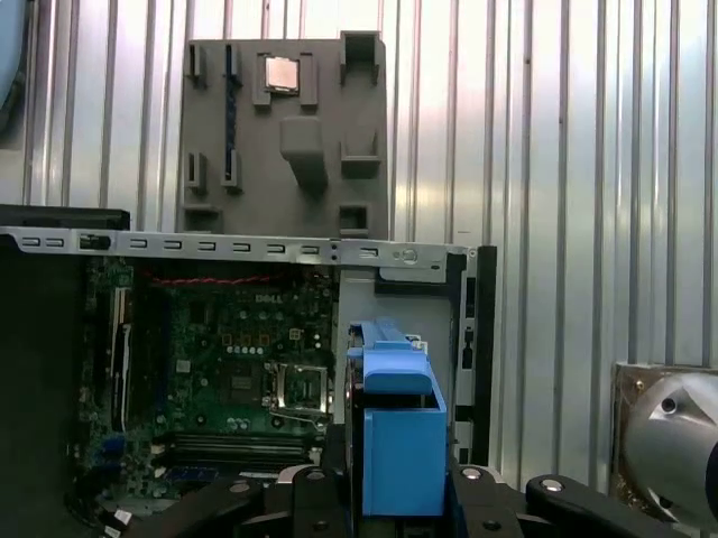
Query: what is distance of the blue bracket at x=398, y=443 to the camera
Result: Approx. 0.11 meters.
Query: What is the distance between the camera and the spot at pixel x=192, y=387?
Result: Approx. 0.44 meters.
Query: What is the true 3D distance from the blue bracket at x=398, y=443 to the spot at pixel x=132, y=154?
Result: Approx. 0.46 meters.
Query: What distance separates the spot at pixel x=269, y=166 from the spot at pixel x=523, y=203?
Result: Approx. 0.27 meters.
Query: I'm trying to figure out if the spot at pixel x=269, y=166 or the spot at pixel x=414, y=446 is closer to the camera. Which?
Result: The spot at pixel x=414, y=446.
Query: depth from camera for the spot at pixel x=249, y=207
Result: Approx. 0.45 meters.
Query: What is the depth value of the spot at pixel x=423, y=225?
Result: Approx. 0.46 meters.
